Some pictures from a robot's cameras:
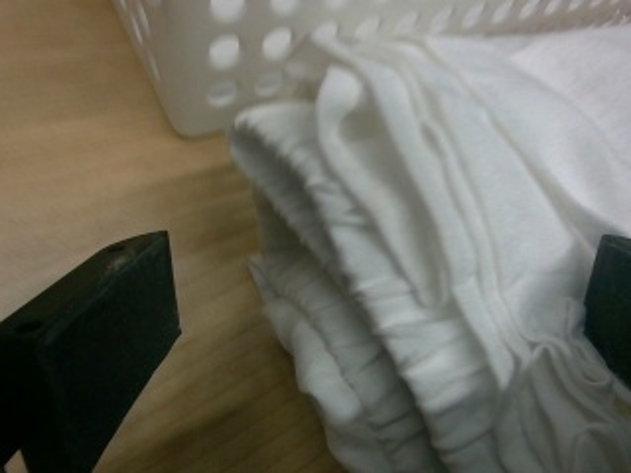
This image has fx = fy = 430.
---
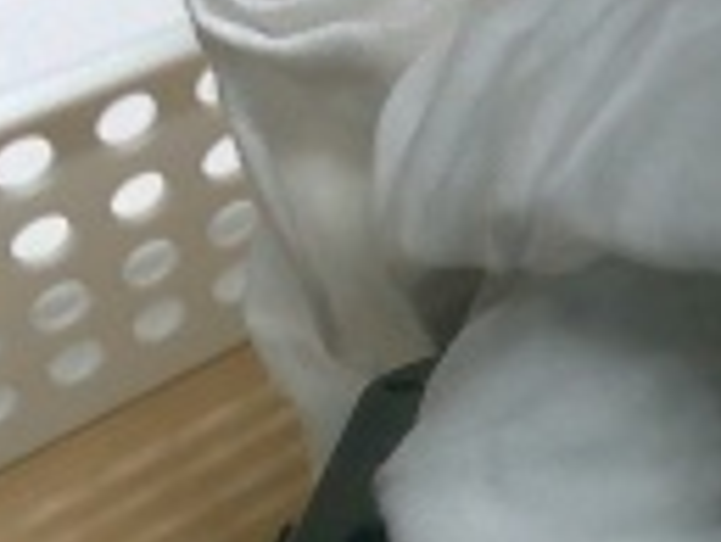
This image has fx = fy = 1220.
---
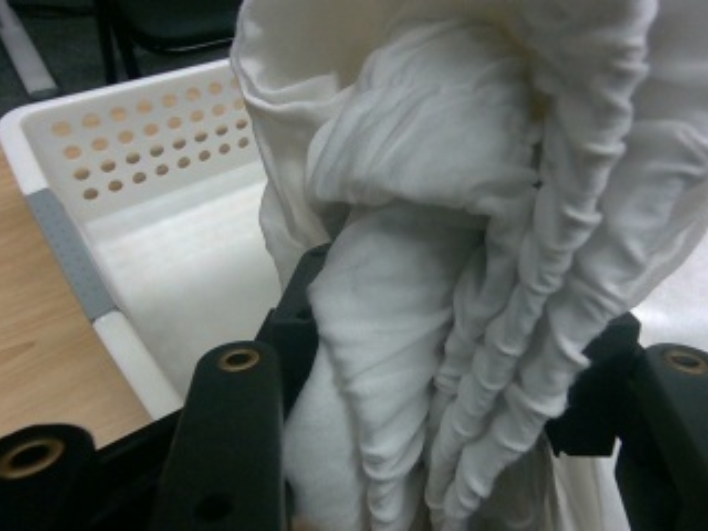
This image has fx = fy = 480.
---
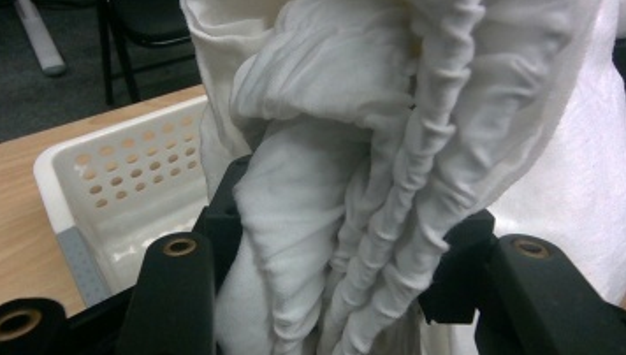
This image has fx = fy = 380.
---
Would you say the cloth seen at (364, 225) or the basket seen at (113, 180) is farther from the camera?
The basket, it's more distant.

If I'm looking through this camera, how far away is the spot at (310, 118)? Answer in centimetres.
Depth: 7.6 cm.

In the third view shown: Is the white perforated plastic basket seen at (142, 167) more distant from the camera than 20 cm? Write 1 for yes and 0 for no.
1

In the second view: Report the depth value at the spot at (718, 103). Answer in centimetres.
6.9 cm.

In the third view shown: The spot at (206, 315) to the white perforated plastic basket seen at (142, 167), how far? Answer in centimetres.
10.7 cm

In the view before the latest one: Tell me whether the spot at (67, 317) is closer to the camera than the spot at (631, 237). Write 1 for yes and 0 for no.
0

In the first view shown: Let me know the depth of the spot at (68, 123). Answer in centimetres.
The spot at (68, 123) sits about 13.6 cm away.

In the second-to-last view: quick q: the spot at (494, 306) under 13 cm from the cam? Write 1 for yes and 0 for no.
1

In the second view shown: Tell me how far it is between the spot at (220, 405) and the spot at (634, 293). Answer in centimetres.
~15.9 cm

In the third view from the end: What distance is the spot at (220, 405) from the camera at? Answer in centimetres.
That's 22.7 cm.

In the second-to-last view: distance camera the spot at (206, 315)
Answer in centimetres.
That's 28.9 cm.

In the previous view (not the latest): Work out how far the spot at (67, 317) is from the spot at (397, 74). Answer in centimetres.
26.9 cm

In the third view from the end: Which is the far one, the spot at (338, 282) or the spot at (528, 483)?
It would be the spot at (338, 282).

